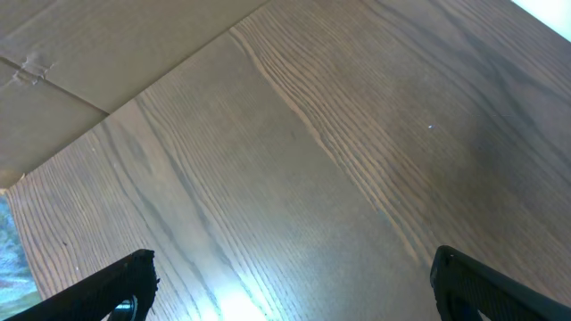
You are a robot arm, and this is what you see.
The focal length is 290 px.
please estimate depth for pixel (72, 282) -> around 405 millimetres
Quick one: depth of pixel (60, 51)? -> around 359 millimetres
i need the depth for pixel (424, 150) -> around 382 millimetres
How far away does pixel (118, 258) sit from the point where this was shot? -> around 404 millimetres
how far pixel (424, 150) from pixel (116, 49) -> around 443 millimetres
From the camera, how far is pixel (315, 135)? -> around 410 millimetres
